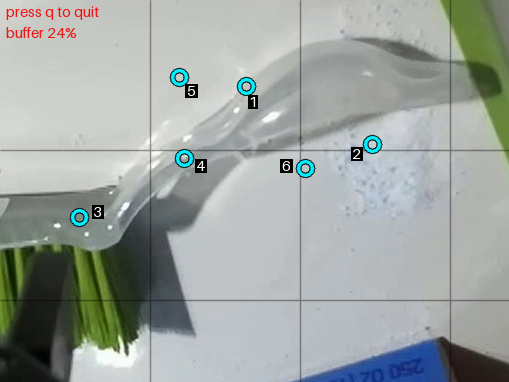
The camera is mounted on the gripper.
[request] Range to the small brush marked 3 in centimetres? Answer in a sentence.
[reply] The small brush marked 3 appears at a camera distance of 31 cm.
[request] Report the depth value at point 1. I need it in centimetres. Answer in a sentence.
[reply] The distance from the camera to point 1 is 31 cm.
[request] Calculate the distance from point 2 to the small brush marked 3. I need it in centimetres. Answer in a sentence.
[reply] The distance from point 2 to the small brush marked 3 is 11 cm.
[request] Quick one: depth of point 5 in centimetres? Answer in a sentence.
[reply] The range from the camera to point 5 is 32 cm.
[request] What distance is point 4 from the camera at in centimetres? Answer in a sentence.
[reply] In this image, the depth of point 4 is roughly 32 cm.
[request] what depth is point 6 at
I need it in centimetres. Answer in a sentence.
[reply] Point 6 lies at roughly 33 cm from the camera.
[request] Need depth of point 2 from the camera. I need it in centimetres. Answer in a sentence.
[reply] The distance between the camera and point 2 comes out to 33 cm.
